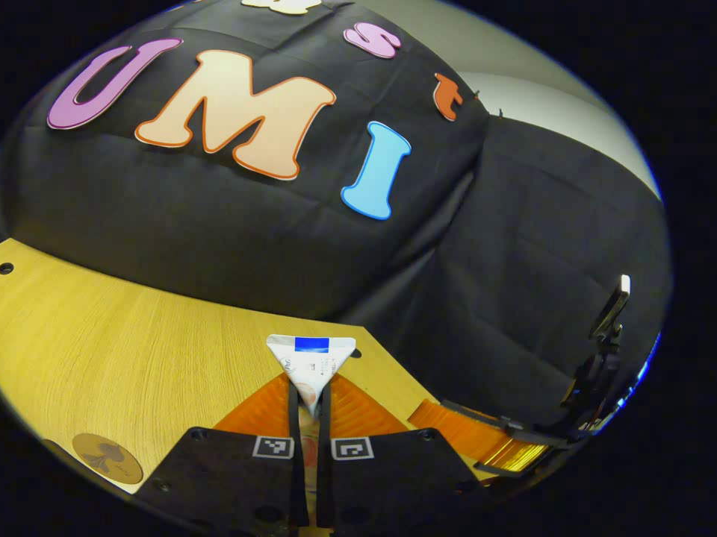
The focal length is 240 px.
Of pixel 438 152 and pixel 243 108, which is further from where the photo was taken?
pixel 438 152

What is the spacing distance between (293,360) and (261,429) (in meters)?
0.050

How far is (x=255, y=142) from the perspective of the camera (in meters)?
0.389

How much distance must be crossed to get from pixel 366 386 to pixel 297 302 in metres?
0.310

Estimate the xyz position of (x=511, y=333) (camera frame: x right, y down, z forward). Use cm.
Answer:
(44.9, 20.3, 56.2)

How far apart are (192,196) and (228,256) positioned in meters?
0.166

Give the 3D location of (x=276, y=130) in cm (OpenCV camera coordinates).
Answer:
(-15.5, -33.1, 40.2)

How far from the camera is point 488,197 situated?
0.723 metres

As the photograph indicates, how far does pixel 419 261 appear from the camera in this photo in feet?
2.690

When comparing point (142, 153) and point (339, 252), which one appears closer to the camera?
point (142, 153)

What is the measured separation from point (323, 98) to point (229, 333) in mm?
615

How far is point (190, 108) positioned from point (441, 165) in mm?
722

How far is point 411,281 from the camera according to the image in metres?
0.826

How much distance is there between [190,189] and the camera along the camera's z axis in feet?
1.152

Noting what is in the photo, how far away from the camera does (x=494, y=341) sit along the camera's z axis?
1.941ft

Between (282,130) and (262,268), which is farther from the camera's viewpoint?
(262,268)

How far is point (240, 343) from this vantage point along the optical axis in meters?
0.360

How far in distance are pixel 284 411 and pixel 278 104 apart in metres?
0.571

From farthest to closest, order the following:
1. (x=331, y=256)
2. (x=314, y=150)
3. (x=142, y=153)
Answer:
(x=331, y=256), (x=314, y=150), (x=142, y=153)

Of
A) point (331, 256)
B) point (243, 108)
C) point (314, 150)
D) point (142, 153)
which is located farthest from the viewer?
point (331, 256)

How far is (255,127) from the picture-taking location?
374 mm

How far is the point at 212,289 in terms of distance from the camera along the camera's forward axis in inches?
17.97

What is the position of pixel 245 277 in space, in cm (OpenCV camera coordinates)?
(-25.3, 2.4, 49.3)
